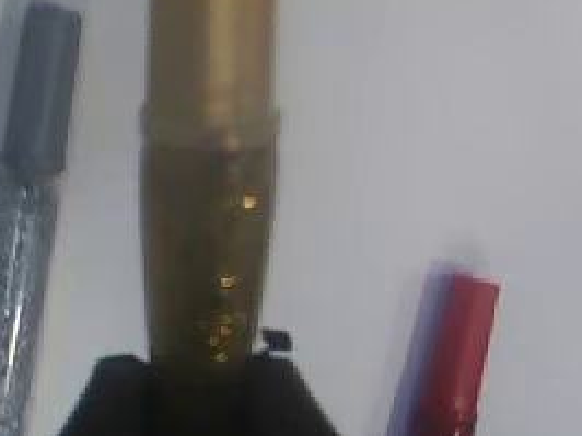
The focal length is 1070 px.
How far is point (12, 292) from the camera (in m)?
0.216
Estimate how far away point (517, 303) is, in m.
0.263
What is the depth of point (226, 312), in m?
0.106
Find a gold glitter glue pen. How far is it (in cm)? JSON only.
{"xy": [211, 115], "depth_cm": 10.1}
